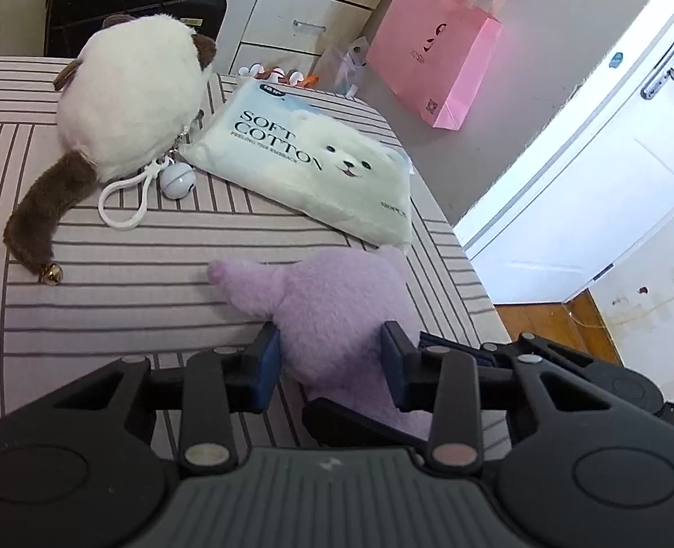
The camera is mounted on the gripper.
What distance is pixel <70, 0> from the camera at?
49.6 cm
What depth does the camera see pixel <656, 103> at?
64.6 cm
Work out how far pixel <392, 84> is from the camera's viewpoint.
87.7 cm
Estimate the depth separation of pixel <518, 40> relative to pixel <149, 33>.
51.8 cm
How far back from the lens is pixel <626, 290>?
136.9 cm
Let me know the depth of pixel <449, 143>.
85.8 cm
